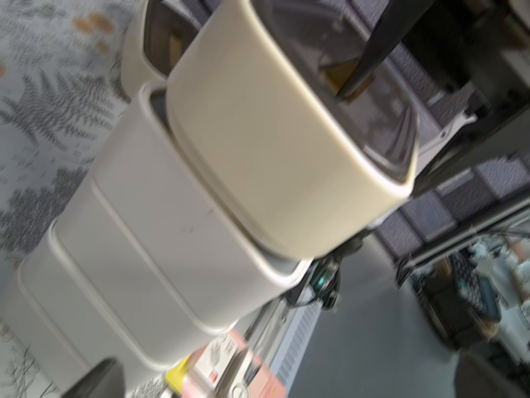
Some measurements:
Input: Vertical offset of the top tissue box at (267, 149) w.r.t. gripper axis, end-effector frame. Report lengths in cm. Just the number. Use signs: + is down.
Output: -3.6
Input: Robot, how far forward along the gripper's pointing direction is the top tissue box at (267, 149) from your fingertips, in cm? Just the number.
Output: 6.4
